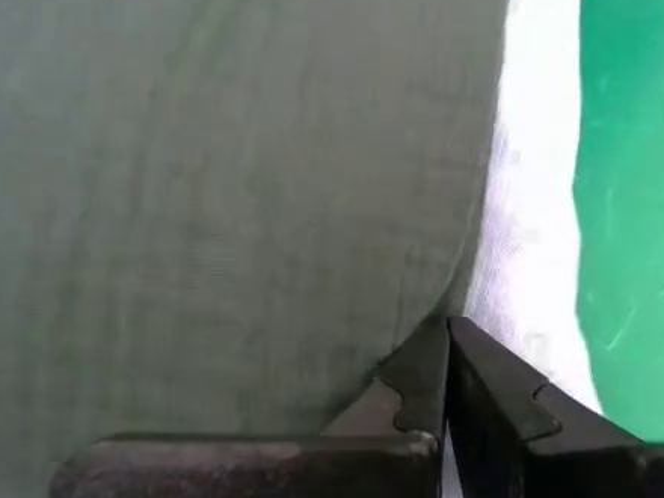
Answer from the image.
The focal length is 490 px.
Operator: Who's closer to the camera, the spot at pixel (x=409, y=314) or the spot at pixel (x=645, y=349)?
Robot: The spot at pixel (x=409, y=314)
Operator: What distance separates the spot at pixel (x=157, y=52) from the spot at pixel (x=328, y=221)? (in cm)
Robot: 6.3 cm
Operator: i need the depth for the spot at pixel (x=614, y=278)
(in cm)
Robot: 14.2 cm
